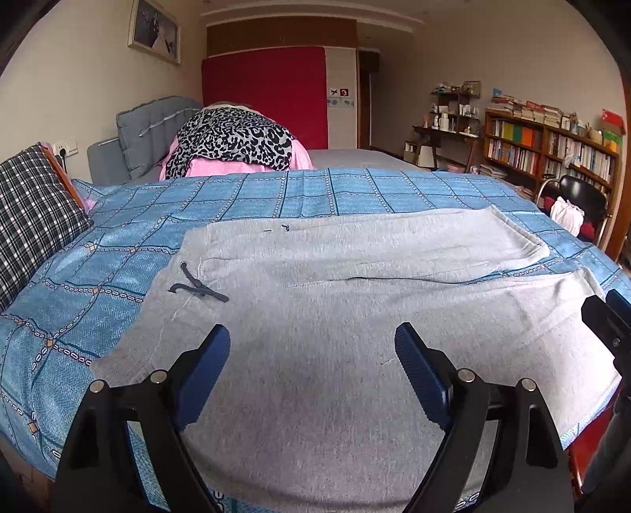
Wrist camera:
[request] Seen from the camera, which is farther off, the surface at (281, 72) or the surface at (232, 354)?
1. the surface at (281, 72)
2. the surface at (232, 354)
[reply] 1
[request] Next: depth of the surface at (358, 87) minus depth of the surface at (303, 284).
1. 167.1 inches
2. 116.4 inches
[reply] 2
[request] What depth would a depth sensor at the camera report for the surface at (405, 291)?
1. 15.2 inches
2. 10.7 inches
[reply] 2
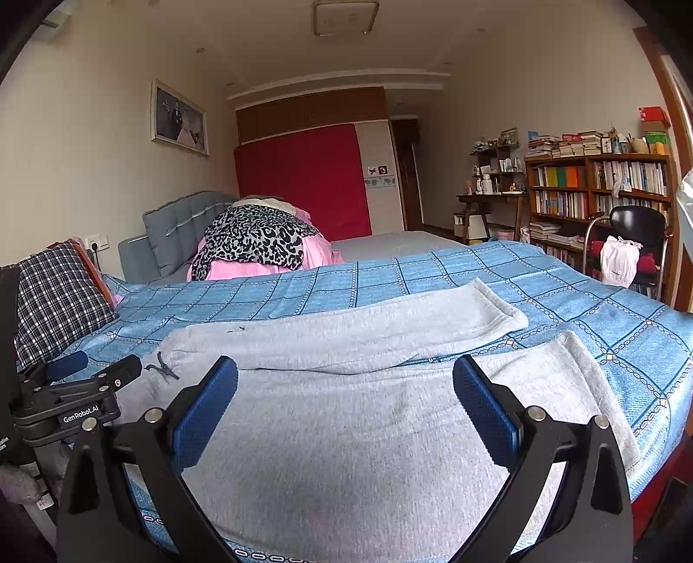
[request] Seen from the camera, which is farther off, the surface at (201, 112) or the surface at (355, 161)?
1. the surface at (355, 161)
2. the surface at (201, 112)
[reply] 1
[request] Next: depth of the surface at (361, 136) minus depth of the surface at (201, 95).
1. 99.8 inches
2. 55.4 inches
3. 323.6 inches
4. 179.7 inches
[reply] 2
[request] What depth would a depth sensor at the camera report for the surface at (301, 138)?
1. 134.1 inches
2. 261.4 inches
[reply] 1
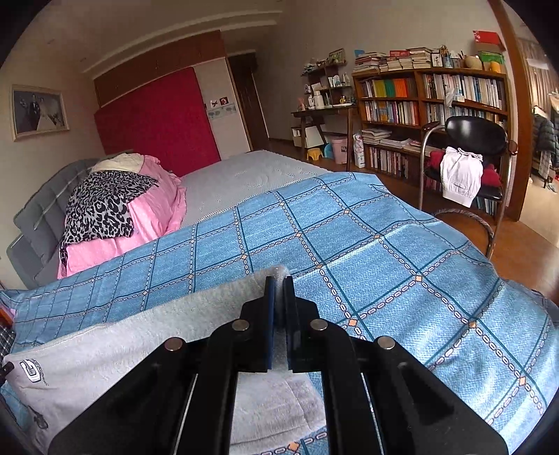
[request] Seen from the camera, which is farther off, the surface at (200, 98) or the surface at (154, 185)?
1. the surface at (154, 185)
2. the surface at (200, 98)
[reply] 2
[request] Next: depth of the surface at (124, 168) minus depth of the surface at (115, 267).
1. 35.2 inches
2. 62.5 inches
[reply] 1
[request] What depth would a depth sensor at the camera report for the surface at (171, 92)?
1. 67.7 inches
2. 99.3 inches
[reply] 2
